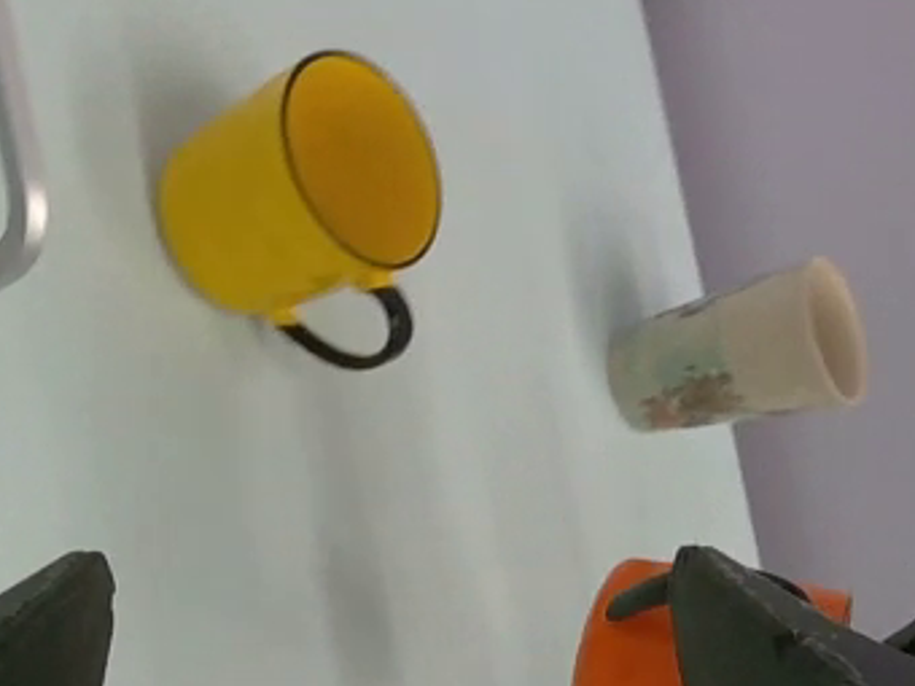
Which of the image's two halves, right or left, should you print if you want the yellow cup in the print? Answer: Left.
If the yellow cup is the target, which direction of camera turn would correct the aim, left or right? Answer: Left.
